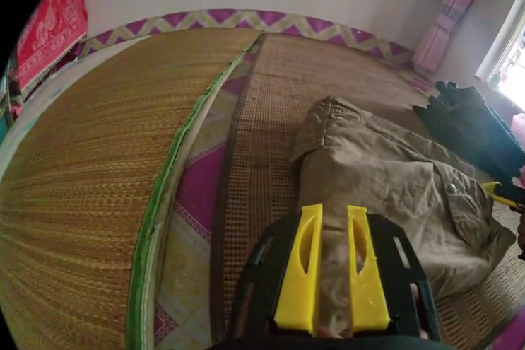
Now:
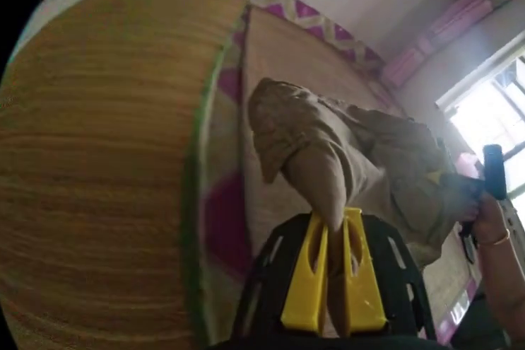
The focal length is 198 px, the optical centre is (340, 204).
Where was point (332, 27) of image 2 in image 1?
[350, 32]
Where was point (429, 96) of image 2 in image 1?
[468, 71]
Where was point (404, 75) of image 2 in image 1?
[436, 58]
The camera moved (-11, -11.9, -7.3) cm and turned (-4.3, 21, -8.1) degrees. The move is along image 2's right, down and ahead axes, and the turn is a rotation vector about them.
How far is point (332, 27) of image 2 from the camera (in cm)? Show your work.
Same point in image 1: (350, 32)
Lens distortion: too large to triangulate
Depth by eye ≈ 142.0 cm
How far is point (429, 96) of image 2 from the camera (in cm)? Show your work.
Same point in image 1: (468, 71)
Lens distortion: too large to triangulate
Depth by eye ≈ 173.8 cm
